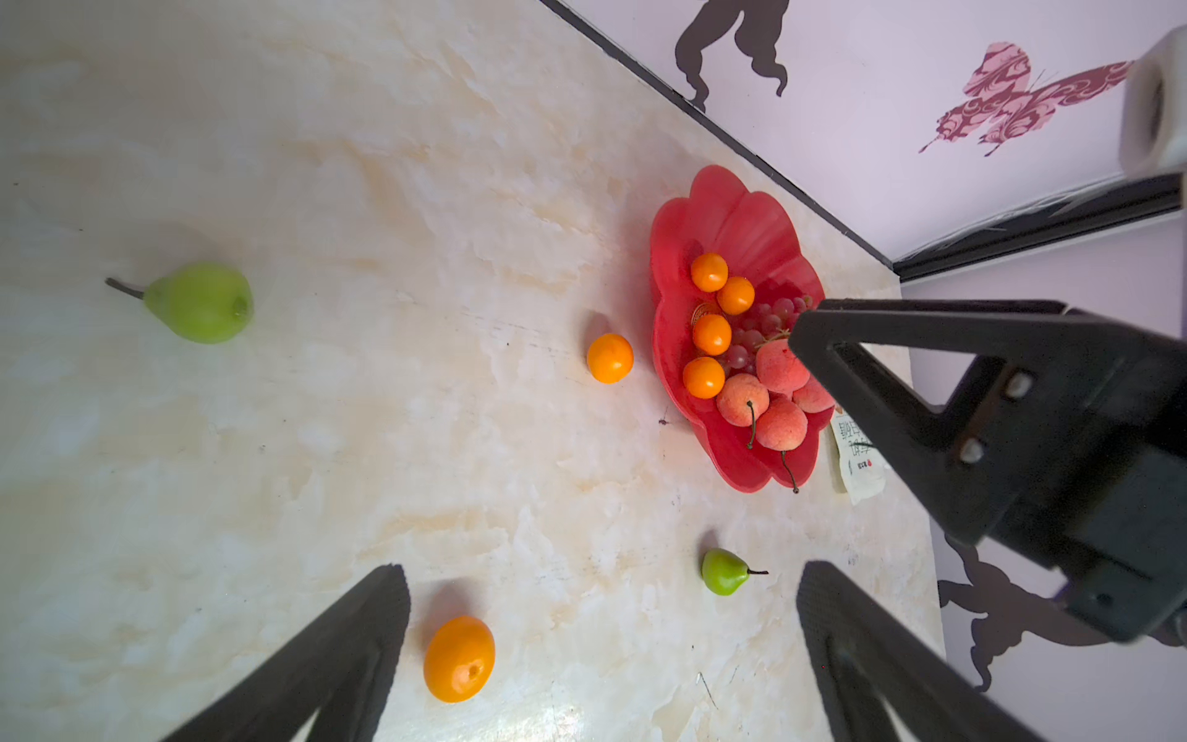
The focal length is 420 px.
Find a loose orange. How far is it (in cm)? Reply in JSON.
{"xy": [610, 357], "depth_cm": 27.7}
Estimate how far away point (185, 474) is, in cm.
16.8
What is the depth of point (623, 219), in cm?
34.1
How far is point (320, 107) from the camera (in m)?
0.219
